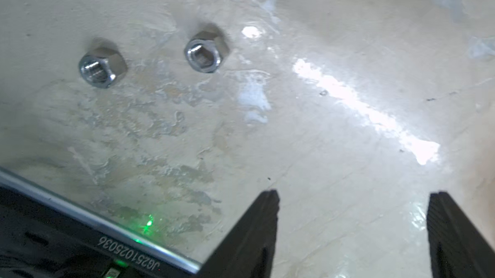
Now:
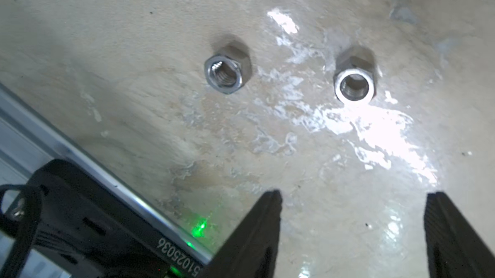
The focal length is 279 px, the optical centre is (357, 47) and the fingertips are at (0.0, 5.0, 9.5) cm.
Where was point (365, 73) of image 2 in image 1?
[209, 44]
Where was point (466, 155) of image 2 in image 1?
[324, 94]
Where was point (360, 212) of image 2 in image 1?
[259, 169]
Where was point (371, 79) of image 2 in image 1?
[216, 48]
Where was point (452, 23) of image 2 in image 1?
out of view
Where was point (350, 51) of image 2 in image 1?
[197, 27]
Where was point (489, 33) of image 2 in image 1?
out of view
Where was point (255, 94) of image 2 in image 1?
[136, 84]
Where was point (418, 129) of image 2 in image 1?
[277, 81]
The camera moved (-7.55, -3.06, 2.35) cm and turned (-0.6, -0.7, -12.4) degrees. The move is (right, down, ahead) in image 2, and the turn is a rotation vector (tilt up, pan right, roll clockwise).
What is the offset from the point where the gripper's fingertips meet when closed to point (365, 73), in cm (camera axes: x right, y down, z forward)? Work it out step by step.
Match in image 1: (209, 44)
Lens distortion: small
Without the rotation = (209, 44) rotated by (0.6, 0.7, 12.4) degrees = (218, 10)
Parallax in x = 218 - 365 = -147 px
Pixels from centre = 218 - 357 = -139 px
Depth = (focal length * move right - pixels from centre * move ahead) / parallax = (279 * (-7.55) - (-139) * 2.35) / (-147) = (-2106.45 - (-326.65)) / (-147) = -1779.8 / (-147) = 12.1 cm
Right of the camera = (x - centre x) * depth / focal length = (365 - 357) * 12.1 / 279 = 0.3 cm
Down from the camera = (y - centre y) * depth / focal length = (73 - 47) * 12.1 / 279 = 1.1 cm
Offset = (right, down, depth) - fingertips = (0.3, 1.1, 12.1) - (0.0, 5.0, 9.5) = (0.3, -3.9, 2.6) cm
Between the fingers? no
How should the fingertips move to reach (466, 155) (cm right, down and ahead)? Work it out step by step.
Match in image 1: (324, 94)
Lens distortion: small
Without the rotation = (324, 94) rotated by (0.6, 0.7, 12.4) degrees = (319, 83)
Parallax in x = 319 - 466 = -147 px
Pixels from centre = 319 - 357 = -38 px
Depth = (focal length * move right - pixels from centre * move ahead) / parallax = (279 * (-7.55) - (-38) * 2.35) / (-147) = (-2106.45 - (-89.3)) / (-147) = -2017.15 / (-147) = 13.7 cm
Right of the camera ~ 5.4 cm
Down from the camera ~ 5.0 cm
Offset = (right, down, depth) - fingertips = (5.4, 5.0, 13.7) - (0.0, 5.0, 9.5) = (5.4, 0.0, 4.2) cm
Between the fingers? no
